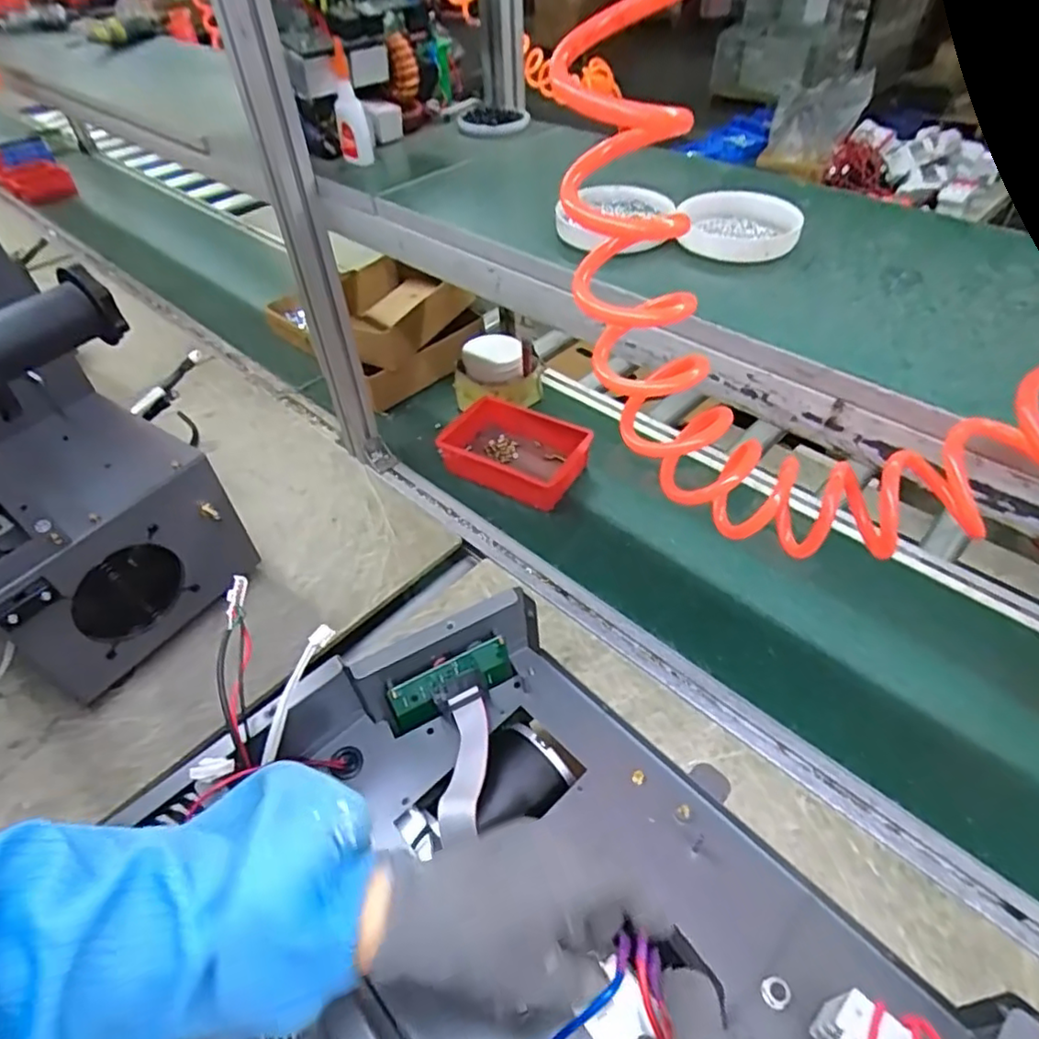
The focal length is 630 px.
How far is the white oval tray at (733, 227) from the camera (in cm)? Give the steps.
Opposite edges: (678, 237), (799, 237)
Physical span ≈ 10.9 cm
Span in pixels = 799 - 678 = 121 px
Distance from the camera = focal length · physical span / span in pixels = 630 · 10.9 / 121 = 56.8 cm
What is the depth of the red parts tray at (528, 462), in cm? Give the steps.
Opposite edges: (441, 429), (579, 476)
Physical span ≈ 21.5 cm
Span in pixels = √((579 - 441)² + (476 - 429)²) = 146 px
Distance from the camera = focal length · physical span / span in pixels = 630 · 21.5 / 146 = 92.8 cm
